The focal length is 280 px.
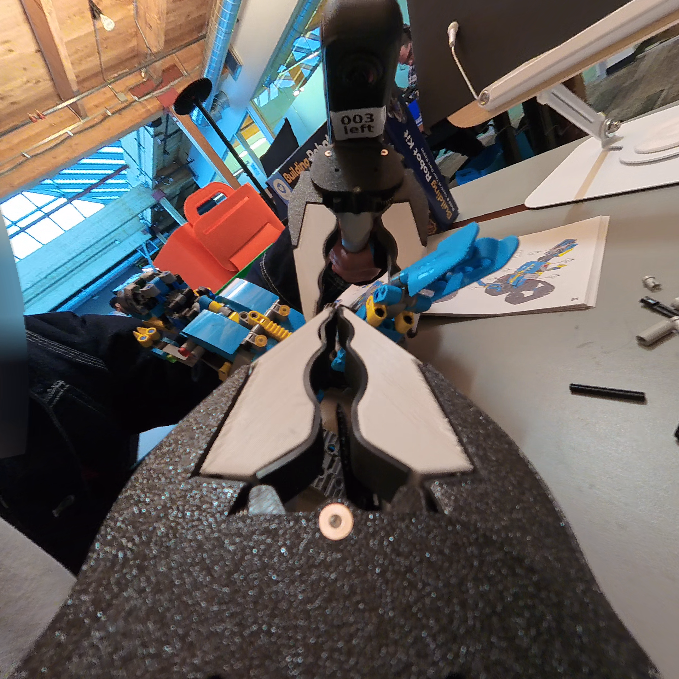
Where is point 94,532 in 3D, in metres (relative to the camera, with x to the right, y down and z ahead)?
(-0.264, 0.208, 0.307)

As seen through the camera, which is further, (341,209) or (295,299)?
(295,299)

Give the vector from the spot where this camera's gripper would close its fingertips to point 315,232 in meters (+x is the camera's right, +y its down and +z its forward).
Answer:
(-0.017, -0.061, 0.052)

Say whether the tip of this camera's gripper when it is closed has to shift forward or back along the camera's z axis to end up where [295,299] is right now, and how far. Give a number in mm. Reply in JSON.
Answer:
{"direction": "forward", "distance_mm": 240}

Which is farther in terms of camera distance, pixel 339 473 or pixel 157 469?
pixel 339 473

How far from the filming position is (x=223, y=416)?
0.077 metres

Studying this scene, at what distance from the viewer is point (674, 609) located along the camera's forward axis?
0.101 meters

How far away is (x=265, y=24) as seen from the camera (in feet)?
12.957

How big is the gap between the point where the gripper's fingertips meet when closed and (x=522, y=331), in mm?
164

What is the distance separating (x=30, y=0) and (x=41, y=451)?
4580 mm

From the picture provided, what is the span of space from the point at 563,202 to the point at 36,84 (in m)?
5.760

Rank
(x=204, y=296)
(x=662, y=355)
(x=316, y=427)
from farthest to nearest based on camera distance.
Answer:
(x=204, y=296)
(x=662, y=355)
(x=316, y=427)

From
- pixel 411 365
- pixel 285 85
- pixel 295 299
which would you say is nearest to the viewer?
pixel 411 365

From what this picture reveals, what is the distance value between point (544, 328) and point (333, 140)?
8.63 inches

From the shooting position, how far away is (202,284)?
2.927ft

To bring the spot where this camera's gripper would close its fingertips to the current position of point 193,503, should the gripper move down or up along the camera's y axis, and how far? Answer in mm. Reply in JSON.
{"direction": "down", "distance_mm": 49}

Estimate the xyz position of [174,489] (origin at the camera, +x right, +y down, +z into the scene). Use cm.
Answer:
(-3.5, 3.2, 6.0)

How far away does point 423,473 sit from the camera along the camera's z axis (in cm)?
6.3

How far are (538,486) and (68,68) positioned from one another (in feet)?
17.399

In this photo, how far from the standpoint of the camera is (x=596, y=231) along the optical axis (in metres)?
0.257

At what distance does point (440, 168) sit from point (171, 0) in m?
4.359

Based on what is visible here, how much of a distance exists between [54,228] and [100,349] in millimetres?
6835

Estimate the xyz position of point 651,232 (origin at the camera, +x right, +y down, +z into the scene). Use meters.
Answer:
(0.243, -0.083, 0.221)

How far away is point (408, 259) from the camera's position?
0.194m

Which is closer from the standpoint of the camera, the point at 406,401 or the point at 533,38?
the point at 406,401

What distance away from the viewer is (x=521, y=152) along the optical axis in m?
1.658

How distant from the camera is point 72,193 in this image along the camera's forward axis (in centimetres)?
493.3
